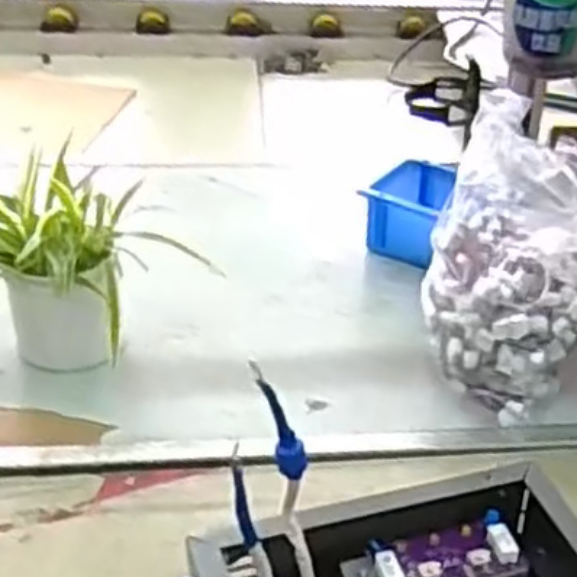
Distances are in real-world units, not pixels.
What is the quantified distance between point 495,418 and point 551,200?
0.616ft

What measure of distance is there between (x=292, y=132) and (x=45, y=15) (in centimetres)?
47.1

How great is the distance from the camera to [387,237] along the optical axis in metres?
1.015

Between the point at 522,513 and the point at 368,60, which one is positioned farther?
the point at 368,60

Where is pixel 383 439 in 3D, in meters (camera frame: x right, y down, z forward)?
(0.078, 0.125, 0.806)

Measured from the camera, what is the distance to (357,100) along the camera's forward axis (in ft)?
5.300

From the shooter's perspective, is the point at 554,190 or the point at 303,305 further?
the point at 303,305

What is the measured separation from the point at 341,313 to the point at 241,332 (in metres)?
0.099

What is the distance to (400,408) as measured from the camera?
2.753ft

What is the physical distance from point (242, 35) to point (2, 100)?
403mm

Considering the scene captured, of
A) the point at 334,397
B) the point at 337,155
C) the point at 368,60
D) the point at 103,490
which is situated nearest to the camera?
the point at 103,490

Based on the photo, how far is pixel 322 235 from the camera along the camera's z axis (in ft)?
4.381

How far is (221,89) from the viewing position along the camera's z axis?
163.4 centimetres

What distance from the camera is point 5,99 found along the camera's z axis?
1.538 metres

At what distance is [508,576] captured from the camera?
0.519 m

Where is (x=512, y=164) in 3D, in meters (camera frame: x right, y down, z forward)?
(0.188, -0.104, 0.829)

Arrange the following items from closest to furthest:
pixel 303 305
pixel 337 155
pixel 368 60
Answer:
1. pixel 303 305
2. pixel 337 155
3. pixel 368 60

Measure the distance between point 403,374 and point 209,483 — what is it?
8.35 inches

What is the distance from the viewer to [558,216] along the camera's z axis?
2.648 ft

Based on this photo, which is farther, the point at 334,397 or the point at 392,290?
the point at 392,290

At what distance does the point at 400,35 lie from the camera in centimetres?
171.3

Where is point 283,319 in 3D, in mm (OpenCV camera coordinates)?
(-4, 30, 937)

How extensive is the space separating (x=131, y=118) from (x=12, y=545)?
0.943 metres
